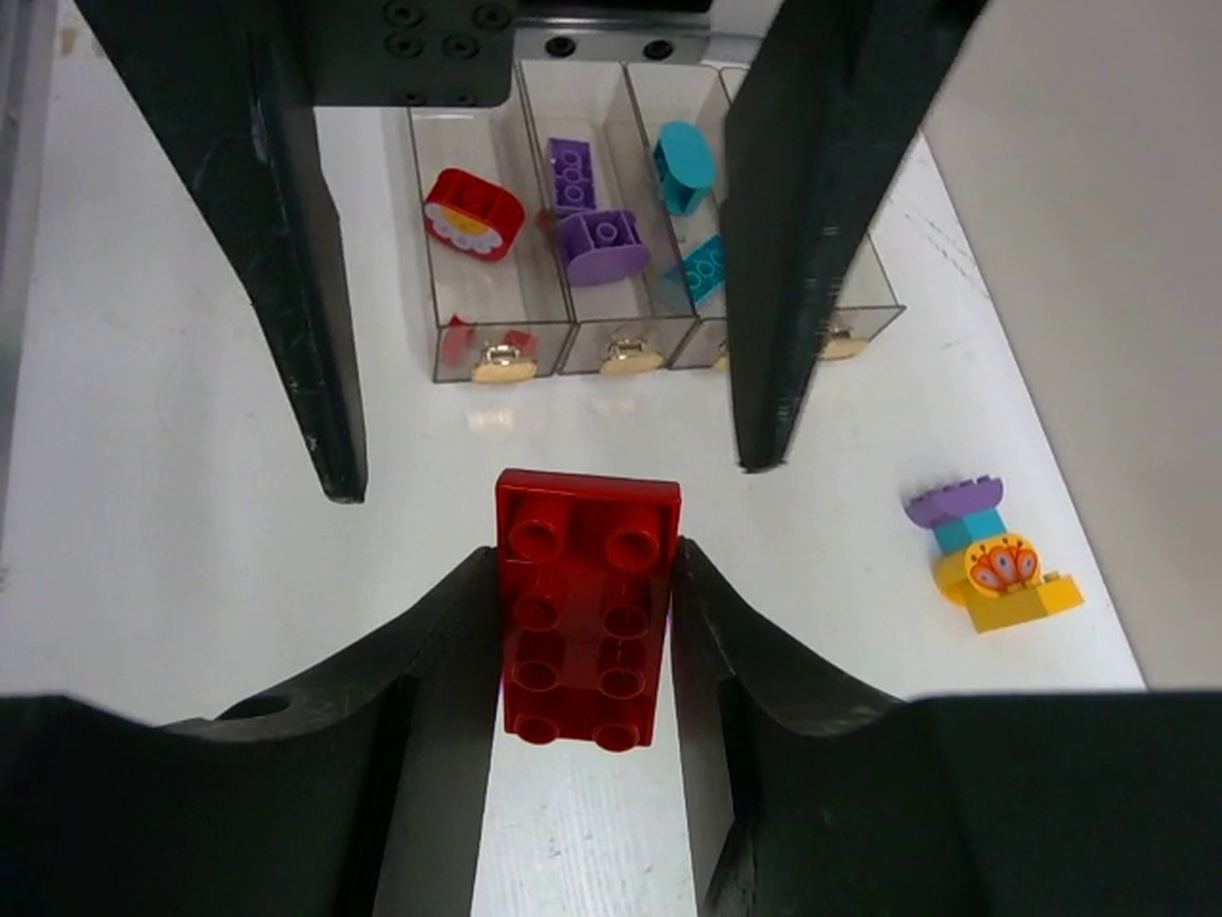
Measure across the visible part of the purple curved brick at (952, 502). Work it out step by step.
True size ≈ 6.7 cm
Endpoints: (909, 517), (1001, 486)
Apparent size = √((1001 − 909)² + (517 − 486)²) = 97 px
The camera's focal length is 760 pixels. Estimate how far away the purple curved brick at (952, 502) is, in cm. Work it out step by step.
Distance from the camera = focal length × true size ÷ apparent size = 760 × 6.7 ÷ 97 = 52.5 cm
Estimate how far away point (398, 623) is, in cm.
10.2
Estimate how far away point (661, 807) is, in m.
0.416
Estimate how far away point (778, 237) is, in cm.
13.0
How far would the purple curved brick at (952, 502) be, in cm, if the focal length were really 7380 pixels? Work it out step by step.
Distance from the camera = focal length × true size ÷ apparent size = 7380 × 6.7 ÷ 97 = 509.8 cm
